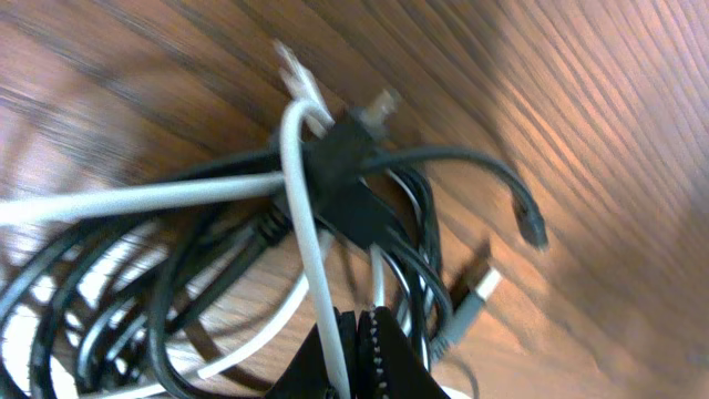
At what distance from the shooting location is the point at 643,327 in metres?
0.238

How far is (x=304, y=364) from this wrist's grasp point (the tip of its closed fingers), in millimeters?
32

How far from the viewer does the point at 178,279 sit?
3.84 inches

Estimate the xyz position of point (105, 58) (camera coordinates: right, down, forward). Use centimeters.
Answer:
(-5.7, -3.2, 8.0)

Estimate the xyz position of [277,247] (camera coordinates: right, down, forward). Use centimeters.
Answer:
(-2.4, 1.5, 11.1)

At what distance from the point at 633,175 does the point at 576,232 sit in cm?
4.3

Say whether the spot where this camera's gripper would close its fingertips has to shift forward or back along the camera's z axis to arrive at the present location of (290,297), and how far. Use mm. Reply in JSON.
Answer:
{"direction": "forward", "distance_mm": 22}

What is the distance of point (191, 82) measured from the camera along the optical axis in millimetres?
89

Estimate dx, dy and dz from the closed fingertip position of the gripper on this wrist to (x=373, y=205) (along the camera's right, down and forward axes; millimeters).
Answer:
(6, -32, 7)

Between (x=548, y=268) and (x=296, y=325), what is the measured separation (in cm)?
12.5

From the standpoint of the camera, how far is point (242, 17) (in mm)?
89

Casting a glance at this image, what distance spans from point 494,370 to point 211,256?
0.153 meters

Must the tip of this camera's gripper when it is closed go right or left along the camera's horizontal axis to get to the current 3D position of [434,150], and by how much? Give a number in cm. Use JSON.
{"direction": "right", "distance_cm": 2.6}

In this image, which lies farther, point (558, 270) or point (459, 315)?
point (558, 270)

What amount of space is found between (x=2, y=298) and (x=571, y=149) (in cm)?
19.4

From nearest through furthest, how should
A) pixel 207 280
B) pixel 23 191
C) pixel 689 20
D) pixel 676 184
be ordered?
pixel 23 191 → pixel 207 280 → pixel 689 20 → pixel 676 184

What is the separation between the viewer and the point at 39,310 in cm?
8.8

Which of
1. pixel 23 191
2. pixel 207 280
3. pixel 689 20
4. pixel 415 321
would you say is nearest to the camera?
pixel 23 191

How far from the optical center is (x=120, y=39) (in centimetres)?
8.0

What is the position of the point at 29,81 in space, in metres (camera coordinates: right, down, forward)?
(-0.070, -0.025, 0.076)

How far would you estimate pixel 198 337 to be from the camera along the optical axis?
0.109 meters

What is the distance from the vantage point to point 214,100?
0.092 metres

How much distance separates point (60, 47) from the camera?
7.7 cm

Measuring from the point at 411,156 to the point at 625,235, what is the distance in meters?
0.158

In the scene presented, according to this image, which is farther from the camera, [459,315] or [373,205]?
[459,315]

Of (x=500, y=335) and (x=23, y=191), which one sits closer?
(x=23, y=191)

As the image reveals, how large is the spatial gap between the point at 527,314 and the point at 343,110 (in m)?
0.141
